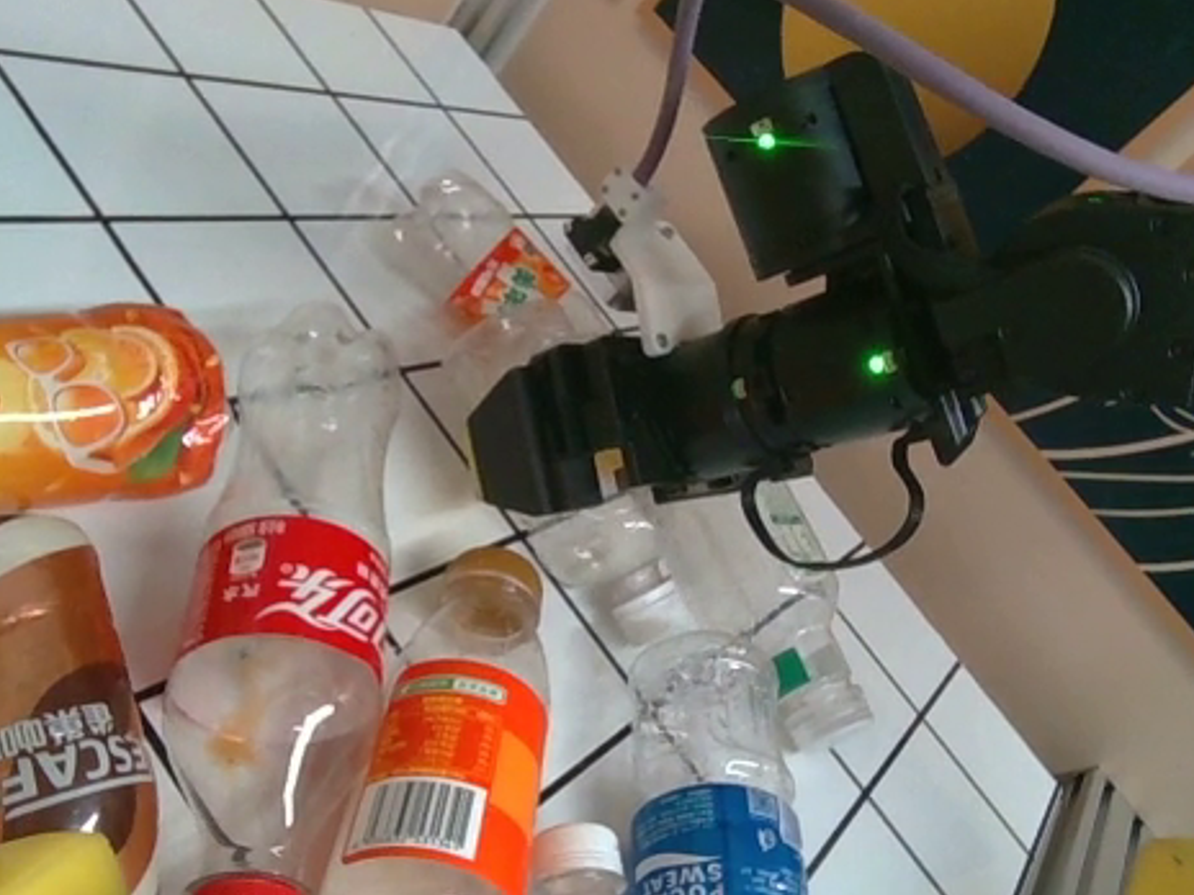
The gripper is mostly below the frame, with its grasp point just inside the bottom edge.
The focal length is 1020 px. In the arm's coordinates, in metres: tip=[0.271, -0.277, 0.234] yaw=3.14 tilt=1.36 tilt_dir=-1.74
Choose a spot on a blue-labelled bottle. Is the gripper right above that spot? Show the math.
Blue-labelled bottle: pixel (721, 888)
Going straight down, the gripper lands: below the image
Error right in the image ≈ 0.168 m
Error up in the image ≈ 0.124 m
Image right, in the arm's axes = (cos(yaw), sin(yaw)) = (cos(3.14), sin(3.14)) = (-1.000, 0.002)
Image up, in the arm's axes = (-sin(yaw), cos(yaw)) = (-0.002, -1.000)
Move = error right × image right + error up × image up = 0.168 × (-1.000, 0.002) + 0.124 × (-0.002, -1.000) = (-0.168, -0.124) m
Goal = tip + move = (0.271, -0.277) + (-0.168, -0.124) = (0.103, -0.401) m
Length of the move = √((-0.168)² + (-0.124)²) = 0.209 m
Lined up (within 0.02 m)? 0.209 ≥ 0.02, so no
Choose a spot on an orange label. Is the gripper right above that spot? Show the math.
Orange label: pixel (451, 793)
Going straight down, the gripper lands: below the image
Error right in the image ≈ 0.061 m
Error up in the image ≈ 0.117 m
Image right, in the arm's axes = (cos(yaw), sin(yaw)) = (cos(3.14), sin(3.14)) = (-1.000, 0.002)
Image up, in the arm's axes = (-sin(yaw), cos(yaw)) = (-0.002, -1.000)
Move = error right × image right + error up × image up = 0.061 × (-1.000, 0.002) + 0.117 × (-0.002, -1.000) = (-0.061, -0.117) m
Goal = tip + move = (0.271, -0.277) + (-0.061, -0.117) = (0.210, -0.394) m
Length of the move = √((-0.061)² + (-0.117)²) = 0.132 m
Lined up (within 0.02 m)? 0.132 ≥ 0.02, so no
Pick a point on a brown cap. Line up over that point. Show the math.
Brown cap: pixel (497, 561)
Going straight down, the gripper lands: below the image
Error right in the image ≈ 0.075 m
Error up in the image ≈ 0.231 m
Image right, in the arm's axes = (cos(yaw), sin(yaw)) = (cos(3.14), sin(3.14)) = (-1.000, 0.002)
Image up, in the arm's axes = (-sin(yaw), cos(yaw)) = (-0.002, -1.000)
Move = error right × image right + error up × image up = 0.075 × (-1.000, 0.002) + 0.231 × (-0.002, -1.000) = (-0.075, -0.231) m
Goal = tip + move = (0.271, -0.277) + (-0.075, -0.231) = (0.196, -0.508) m
Length of the move = √((-0.075)² + (-0.231)²) = 0.243 m
Lined up to begin with (within 0.02 m)? 0.243 ≥ 0.02, so no
